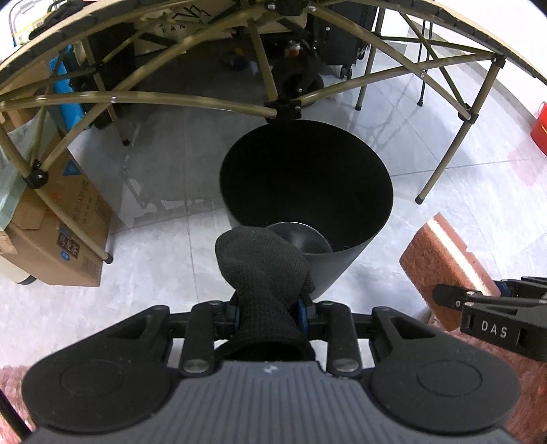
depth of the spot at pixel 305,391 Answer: 5.0 cm
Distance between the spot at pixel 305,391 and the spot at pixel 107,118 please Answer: 105.1 cm
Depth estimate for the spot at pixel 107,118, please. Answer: 75.6 cm
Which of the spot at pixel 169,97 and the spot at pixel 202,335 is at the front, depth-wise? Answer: the spot at pixel 202,335
